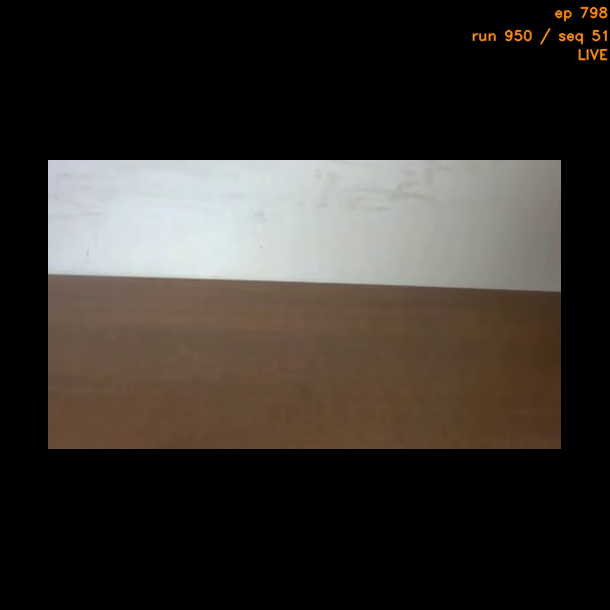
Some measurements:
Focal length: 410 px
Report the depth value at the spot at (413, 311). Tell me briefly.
Depth: 558mm.
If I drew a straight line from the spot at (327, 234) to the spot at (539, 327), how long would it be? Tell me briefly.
Around 313mm, point to point.
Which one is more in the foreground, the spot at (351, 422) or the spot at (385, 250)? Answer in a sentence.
The spot at (351, 422) is in front.
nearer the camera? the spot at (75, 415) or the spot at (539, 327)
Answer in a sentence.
The spot at (75, 415) is in front.
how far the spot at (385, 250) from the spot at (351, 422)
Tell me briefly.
About 323mm apart.
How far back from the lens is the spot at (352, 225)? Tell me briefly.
597mm from the camera.
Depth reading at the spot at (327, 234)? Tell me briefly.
604mm from the camera.
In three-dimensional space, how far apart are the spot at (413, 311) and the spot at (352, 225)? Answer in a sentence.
It's about 151mm.
